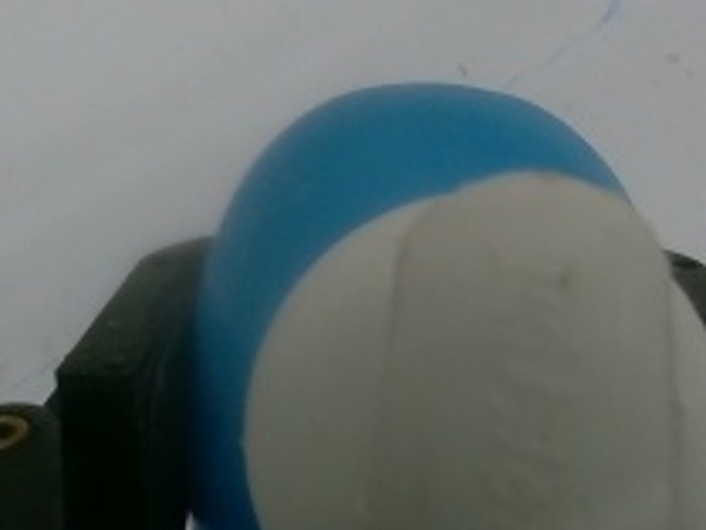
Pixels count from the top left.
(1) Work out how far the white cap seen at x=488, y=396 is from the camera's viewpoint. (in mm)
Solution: 59
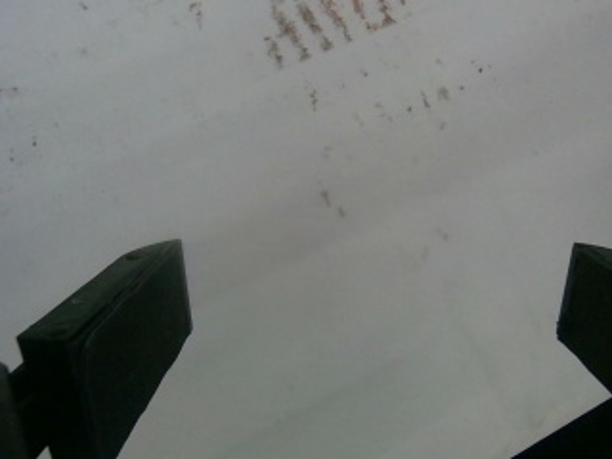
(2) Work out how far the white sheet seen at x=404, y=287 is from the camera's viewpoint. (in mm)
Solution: 198
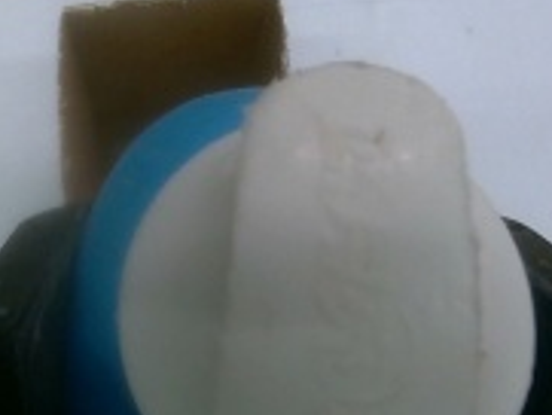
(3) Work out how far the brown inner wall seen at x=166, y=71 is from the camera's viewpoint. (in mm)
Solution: 344
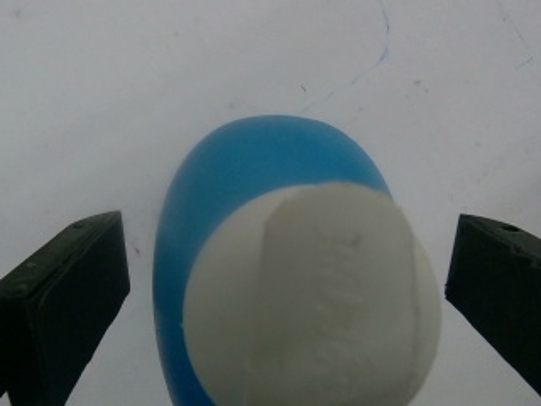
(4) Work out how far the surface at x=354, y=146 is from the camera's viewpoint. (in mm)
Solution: 238
